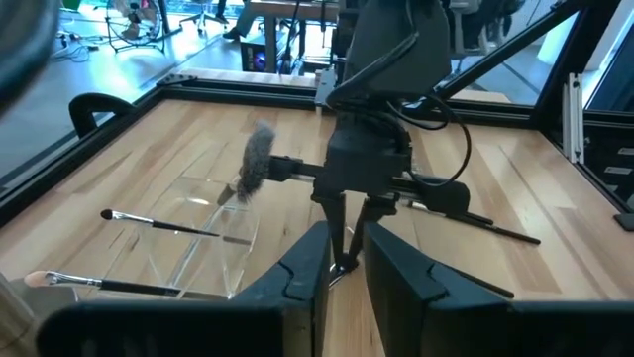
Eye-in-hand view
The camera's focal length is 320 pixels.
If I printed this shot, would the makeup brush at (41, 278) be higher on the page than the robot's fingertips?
no
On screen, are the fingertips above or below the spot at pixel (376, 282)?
above
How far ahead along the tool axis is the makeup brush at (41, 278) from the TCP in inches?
5.1 in
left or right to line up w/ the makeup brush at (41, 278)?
left
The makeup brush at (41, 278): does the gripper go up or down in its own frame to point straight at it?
down
